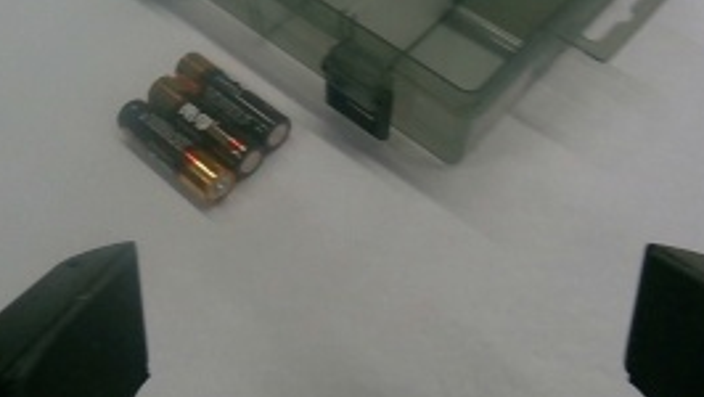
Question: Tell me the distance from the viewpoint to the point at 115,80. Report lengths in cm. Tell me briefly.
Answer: The point at 115,80 sits 23.2 cm from the camera.

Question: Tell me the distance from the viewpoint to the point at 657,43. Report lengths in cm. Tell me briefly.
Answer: The point at 657,43 sits 23.2 cm from the camera.

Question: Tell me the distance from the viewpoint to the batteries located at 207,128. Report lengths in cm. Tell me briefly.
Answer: The batteries located at 207,128 sits 20.2 cm from the camera.

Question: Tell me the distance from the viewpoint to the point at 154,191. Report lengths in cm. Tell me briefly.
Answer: The point at 154,191 sits 20.6 cm from the camera.

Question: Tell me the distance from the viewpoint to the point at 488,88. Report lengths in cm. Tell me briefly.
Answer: The point at 488,88 sits 17.3 cm from the camera.

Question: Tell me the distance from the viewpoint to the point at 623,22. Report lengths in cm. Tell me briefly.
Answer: The point at 623,22 sits 23.8 cm from the camera.

